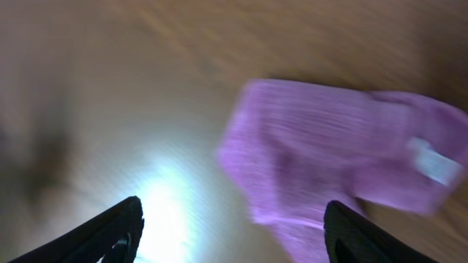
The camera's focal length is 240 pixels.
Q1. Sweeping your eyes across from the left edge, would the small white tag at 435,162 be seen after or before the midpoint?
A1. after

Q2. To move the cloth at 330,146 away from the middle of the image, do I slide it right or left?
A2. right

